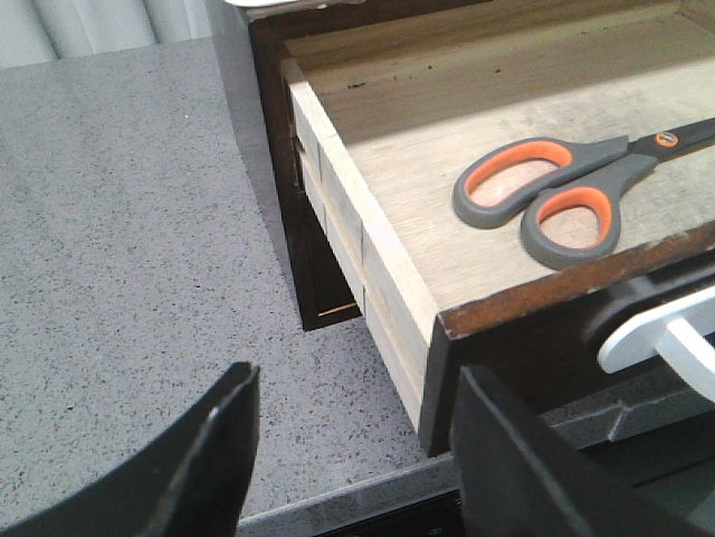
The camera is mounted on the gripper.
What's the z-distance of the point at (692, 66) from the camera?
35.5 cm or so.

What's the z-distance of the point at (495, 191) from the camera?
28.1 cm or so.

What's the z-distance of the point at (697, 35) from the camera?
37.8 cm or so.

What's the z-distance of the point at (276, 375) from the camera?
35.4 cm or so.

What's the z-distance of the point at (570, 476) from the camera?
7.5 cm or so.

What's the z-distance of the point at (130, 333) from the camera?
38.3 cm or so.

